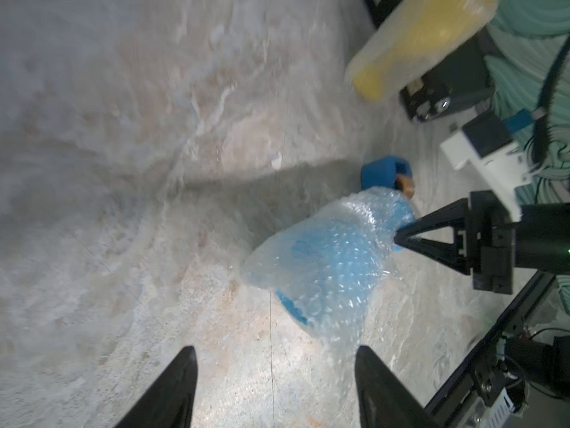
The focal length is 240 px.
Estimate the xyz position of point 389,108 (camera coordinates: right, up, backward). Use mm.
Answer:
(186, 175, -439)

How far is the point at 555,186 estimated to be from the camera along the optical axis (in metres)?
0.554

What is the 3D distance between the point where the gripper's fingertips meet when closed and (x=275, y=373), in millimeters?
221

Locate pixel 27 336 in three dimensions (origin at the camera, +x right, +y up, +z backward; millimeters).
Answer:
(-223, -99, -195)

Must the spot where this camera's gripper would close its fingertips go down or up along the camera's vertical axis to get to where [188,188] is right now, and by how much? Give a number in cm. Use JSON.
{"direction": "up", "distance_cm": 7.9}

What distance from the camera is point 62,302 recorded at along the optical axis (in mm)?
208

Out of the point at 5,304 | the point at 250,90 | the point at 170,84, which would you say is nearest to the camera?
the point at 5,304

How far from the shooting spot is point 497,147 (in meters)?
0.223

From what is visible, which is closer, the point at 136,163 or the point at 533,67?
the point at 136,163

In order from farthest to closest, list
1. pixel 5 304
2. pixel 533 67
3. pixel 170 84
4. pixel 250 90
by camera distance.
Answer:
pixel 533 67
pixel 250 90
pixel 170 84
pixel 5 304

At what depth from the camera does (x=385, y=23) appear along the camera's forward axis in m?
0.339

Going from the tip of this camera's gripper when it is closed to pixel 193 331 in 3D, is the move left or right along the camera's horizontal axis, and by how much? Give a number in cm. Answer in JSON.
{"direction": "left", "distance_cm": 9.3}

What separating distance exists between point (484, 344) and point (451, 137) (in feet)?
1.321

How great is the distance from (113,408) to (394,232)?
1.103 feet

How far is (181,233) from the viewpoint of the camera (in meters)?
0.259

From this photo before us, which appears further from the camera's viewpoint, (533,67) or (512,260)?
(533,67)

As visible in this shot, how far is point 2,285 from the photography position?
0.637 ft

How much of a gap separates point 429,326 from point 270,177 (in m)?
0.341

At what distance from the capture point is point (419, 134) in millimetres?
460

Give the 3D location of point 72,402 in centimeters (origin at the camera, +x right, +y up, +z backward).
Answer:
(-18.8, -15.6, -20.0)

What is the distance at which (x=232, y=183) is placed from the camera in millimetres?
293

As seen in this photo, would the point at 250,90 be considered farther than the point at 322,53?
No

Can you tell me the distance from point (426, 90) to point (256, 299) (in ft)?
1.400

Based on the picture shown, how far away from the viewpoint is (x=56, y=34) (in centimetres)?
24.3

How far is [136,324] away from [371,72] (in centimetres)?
44.2

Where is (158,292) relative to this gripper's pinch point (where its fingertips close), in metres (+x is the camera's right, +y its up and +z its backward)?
(-0.127, -0.024, -0.147)

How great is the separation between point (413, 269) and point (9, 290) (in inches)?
19.30
